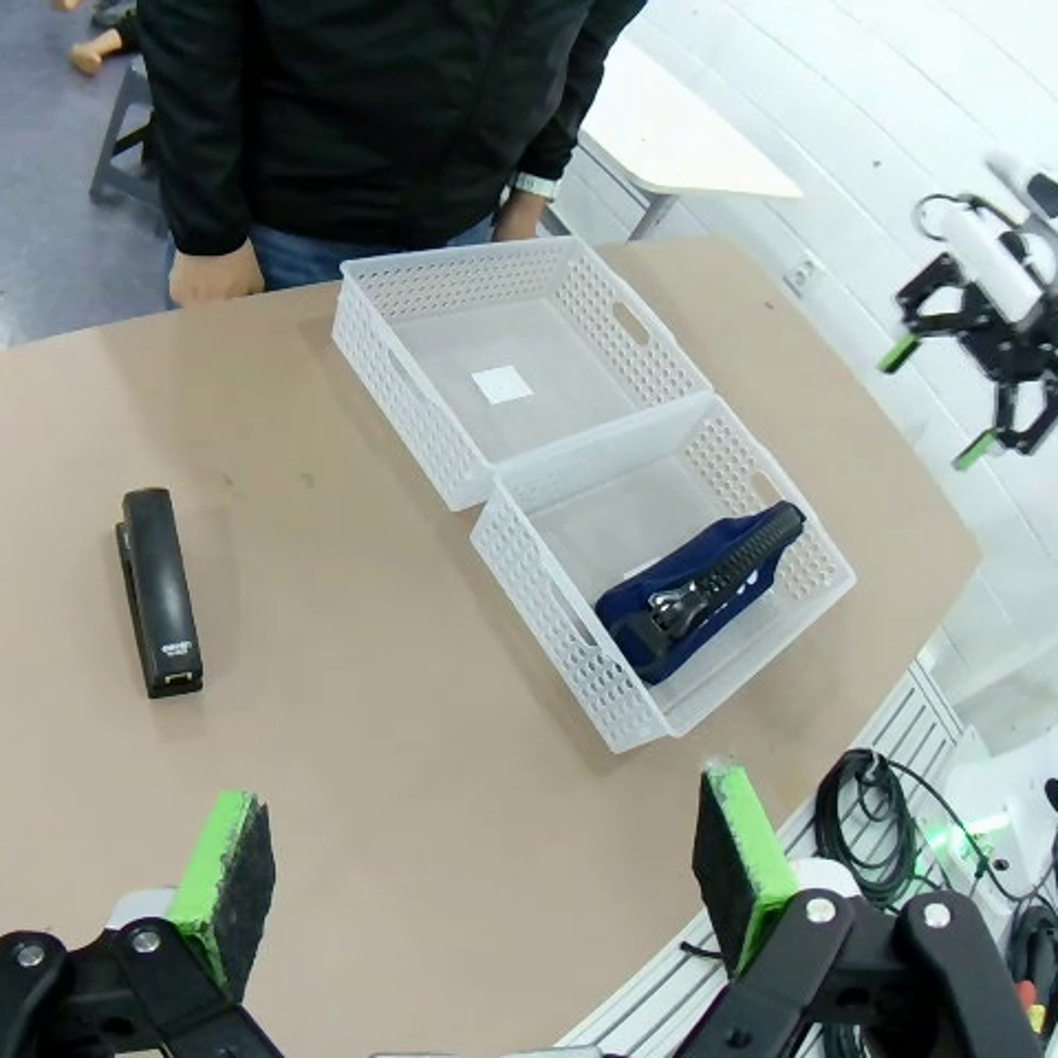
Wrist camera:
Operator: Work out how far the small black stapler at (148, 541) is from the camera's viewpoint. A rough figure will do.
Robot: 43 centimetres
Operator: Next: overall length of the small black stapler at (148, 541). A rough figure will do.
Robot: 12 centimetres
